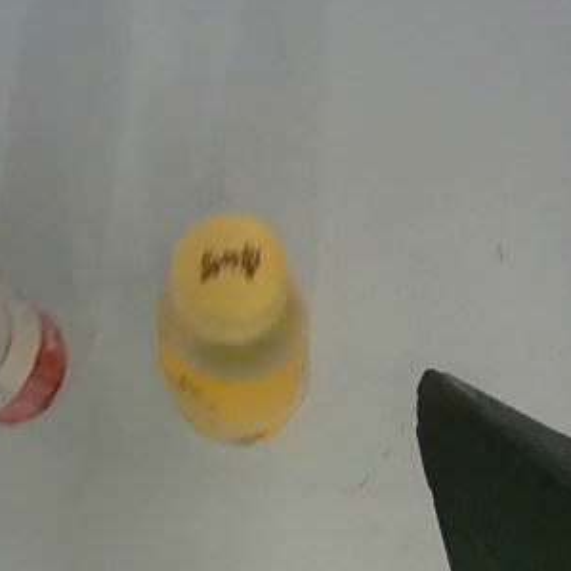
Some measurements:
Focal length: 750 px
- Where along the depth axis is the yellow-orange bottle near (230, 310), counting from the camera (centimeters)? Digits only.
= 18.7
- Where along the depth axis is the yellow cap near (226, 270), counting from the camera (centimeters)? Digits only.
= 18.7
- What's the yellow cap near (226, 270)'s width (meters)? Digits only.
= 0.030
